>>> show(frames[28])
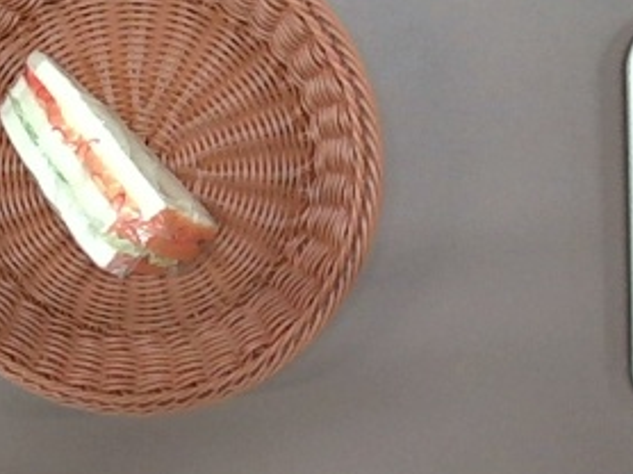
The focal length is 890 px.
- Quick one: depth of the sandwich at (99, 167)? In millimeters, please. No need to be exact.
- Roughly 459 mm
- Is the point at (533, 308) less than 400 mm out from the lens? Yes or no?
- No
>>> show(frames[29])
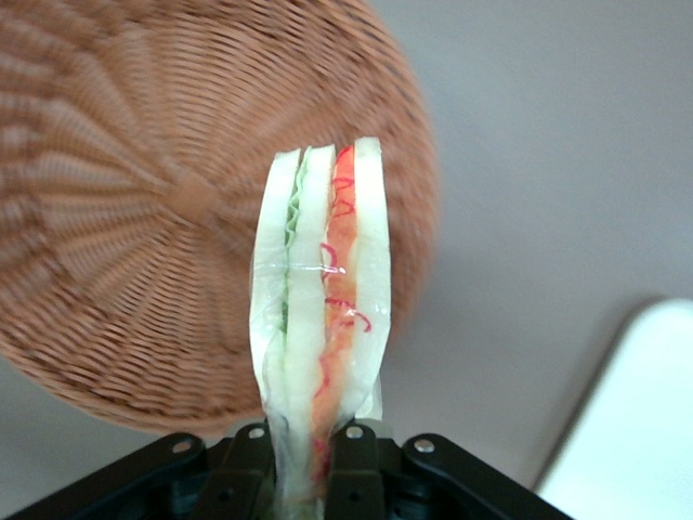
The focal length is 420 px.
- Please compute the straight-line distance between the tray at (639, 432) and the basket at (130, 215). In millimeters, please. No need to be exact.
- Roughly 405 mm
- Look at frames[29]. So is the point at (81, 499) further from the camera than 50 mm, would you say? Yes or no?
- Yes
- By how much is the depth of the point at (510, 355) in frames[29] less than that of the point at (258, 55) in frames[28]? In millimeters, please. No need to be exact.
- 235 mm
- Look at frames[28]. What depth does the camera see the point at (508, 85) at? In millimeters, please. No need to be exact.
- Roughly 581 mm
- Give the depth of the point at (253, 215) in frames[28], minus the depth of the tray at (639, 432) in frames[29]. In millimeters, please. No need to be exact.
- 239 mm
